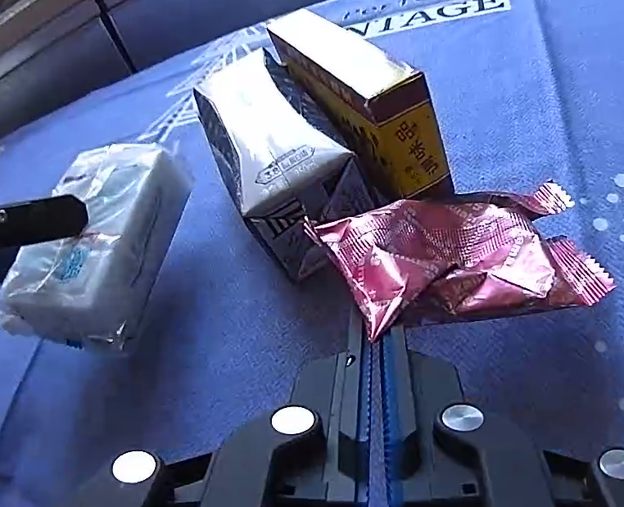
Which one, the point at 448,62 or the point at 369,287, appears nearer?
the point at 369,287

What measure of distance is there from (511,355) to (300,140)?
0.108 meters

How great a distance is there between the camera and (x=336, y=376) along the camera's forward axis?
98 millimetres

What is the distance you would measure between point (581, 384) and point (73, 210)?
204mm

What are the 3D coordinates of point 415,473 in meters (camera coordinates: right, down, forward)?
(0.015, 0.035, 0.072)

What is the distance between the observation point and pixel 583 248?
0.159 meters

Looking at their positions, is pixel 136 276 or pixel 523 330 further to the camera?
pixel 136 276

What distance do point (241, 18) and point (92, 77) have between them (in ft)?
0.842

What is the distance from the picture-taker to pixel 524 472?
0.064 metres

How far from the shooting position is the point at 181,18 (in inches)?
26.91

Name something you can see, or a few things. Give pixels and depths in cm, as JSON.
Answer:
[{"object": "pink foil wrapper", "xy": [449, 261], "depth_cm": 12.3}, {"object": "carton", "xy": [269, 163], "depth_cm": 18.4}]

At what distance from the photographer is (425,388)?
0.091 m

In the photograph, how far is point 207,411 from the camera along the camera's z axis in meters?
0.185

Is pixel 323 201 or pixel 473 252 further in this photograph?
pixel 323 201

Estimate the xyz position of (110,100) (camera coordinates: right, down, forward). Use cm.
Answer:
(-21.2, -15.2, 47.6)

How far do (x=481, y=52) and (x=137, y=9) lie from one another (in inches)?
23.33

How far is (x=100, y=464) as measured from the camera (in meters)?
0.187

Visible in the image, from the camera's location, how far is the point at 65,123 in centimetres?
50.2
